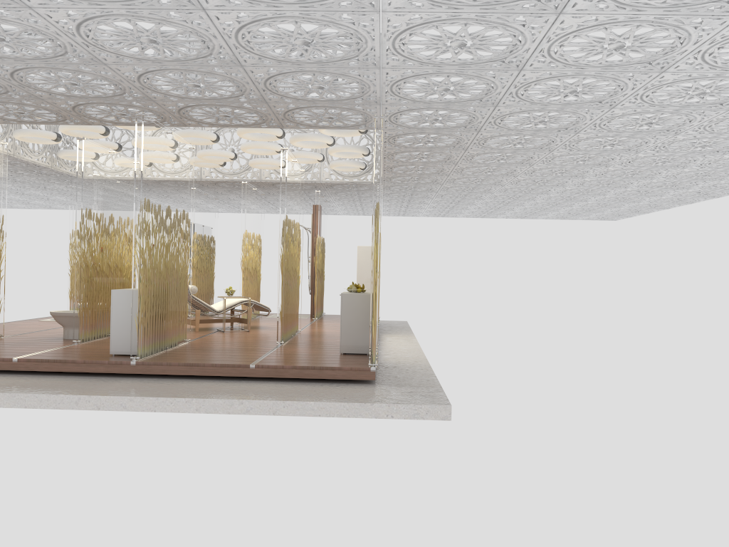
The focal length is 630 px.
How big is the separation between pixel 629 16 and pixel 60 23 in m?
4.13

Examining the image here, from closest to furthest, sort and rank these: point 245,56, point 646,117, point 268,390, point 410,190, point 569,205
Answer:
1. point 245,56
2. point 268,390
3. point 646,117
4. point 410,190
5. point 569,205

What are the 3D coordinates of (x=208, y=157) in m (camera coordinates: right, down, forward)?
(-2.90, -2.15, 11.72)

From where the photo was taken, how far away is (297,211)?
944 centimetres

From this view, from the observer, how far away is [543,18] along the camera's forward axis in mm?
4430

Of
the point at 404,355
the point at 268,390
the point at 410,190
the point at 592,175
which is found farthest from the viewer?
the point at 410,190

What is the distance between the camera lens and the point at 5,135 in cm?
1037

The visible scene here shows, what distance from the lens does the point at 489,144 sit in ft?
28.7

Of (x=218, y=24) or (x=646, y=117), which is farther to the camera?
(x=646, y=117)

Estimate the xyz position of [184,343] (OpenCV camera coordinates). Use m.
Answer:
(-2.32, 0.91, 8.16)

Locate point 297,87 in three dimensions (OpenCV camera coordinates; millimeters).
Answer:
(-666, -1842, 6247)

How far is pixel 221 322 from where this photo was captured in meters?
10.4

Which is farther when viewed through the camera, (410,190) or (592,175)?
(410,190)

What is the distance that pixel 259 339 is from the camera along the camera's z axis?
8.95 m

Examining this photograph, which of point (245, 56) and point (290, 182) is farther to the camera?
point (290, 182)

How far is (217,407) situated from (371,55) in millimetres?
3305

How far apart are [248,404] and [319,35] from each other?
3.14m

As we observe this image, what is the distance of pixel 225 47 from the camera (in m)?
5.16

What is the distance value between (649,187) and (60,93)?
1065 centimetres

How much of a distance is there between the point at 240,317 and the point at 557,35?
27.3 feet

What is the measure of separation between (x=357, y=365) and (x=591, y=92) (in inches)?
142

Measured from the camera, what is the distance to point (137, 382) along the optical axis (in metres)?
6.31

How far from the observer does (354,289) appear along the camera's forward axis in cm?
766
